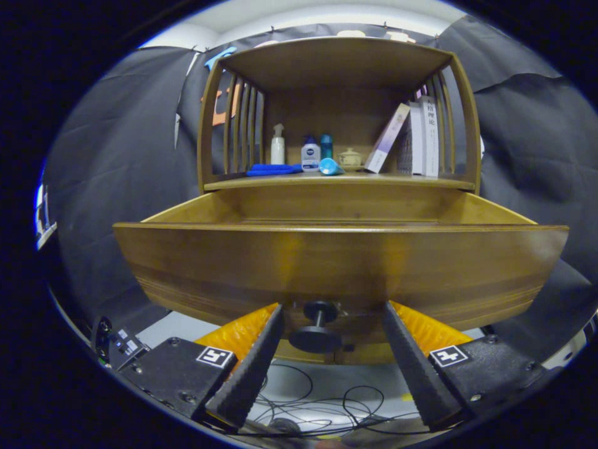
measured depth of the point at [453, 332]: 0.070 meters
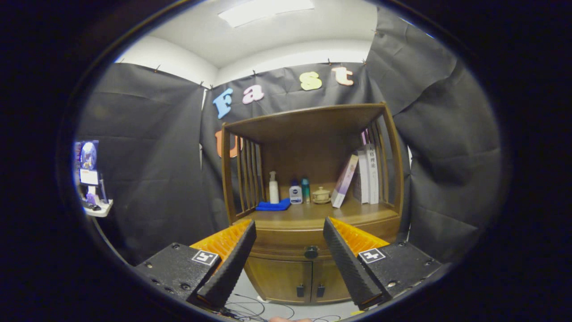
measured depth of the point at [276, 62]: 1.600 meters
